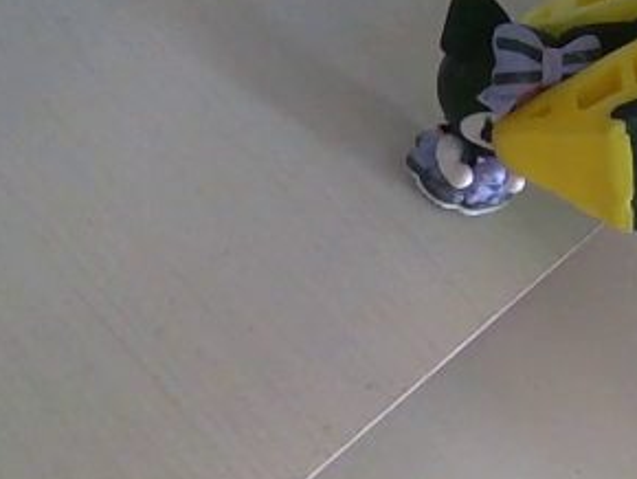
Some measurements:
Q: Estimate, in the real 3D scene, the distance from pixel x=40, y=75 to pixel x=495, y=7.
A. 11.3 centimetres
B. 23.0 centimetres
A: A
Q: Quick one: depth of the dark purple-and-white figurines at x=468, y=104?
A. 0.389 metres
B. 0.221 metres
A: B
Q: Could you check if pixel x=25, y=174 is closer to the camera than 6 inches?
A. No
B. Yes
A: A
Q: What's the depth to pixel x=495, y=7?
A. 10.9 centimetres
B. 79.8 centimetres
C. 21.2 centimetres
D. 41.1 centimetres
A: C
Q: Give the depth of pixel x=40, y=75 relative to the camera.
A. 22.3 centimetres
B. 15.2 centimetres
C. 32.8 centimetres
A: A
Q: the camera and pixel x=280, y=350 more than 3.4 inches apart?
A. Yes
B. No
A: A
